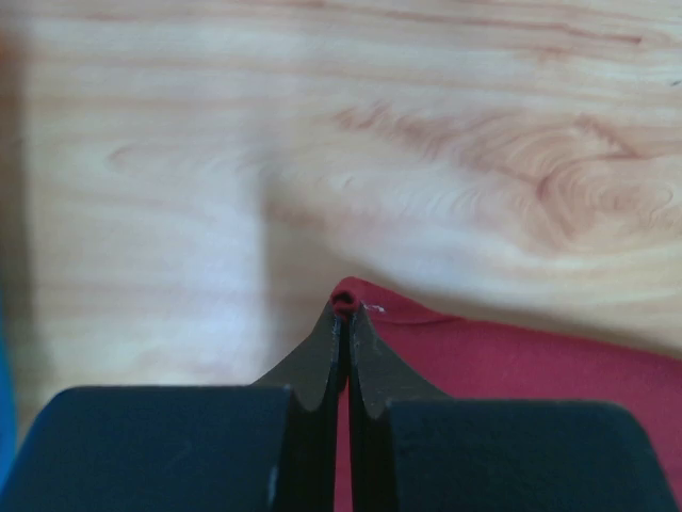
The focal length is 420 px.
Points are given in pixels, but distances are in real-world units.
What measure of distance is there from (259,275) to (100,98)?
0.276 ft

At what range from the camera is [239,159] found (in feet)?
0.507

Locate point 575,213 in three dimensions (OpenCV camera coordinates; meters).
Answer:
(0.097, -0.019, 0.177)

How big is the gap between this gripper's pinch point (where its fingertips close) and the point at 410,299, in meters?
0.040

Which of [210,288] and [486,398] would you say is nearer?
[486,398]

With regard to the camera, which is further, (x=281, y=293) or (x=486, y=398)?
(x=281, y=293)

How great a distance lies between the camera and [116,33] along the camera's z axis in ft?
0.456

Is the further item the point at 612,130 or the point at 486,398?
the point at 612,130

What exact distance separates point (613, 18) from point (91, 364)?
0.247 metres

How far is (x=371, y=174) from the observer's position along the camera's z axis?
16.2 cm

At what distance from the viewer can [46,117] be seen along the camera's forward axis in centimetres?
14.3

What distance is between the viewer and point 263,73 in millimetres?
148

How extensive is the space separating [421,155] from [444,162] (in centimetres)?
1.0

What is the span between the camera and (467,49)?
0.154 m

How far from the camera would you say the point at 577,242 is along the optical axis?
0.180 m

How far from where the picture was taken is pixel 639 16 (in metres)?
0.158

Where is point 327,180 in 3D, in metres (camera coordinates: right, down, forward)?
(-0.008, -0.030, 0.160)

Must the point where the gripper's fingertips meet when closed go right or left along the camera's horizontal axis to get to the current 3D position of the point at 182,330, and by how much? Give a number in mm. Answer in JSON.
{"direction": "left", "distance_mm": 66}

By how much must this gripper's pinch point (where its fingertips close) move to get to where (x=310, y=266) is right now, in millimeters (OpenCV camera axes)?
(-14, -18, 20)

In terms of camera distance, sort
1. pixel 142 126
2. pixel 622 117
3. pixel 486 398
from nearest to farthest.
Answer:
1. pixel 486 398
2. pixel 142 126
3. pixel 622 117

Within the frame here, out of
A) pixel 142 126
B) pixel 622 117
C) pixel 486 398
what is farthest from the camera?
pixel 622 117

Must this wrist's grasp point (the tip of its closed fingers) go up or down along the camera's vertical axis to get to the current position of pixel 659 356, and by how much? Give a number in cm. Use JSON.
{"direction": "down", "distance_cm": 2.7}

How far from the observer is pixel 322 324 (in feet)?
0.396

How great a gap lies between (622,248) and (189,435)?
8.04 inches

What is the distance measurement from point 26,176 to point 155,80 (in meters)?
0.058

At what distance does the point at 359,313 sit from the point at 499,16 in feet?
0.395

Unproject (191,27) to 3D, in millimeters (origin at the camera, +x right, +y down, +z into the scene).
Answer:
(-54, -79, 141)
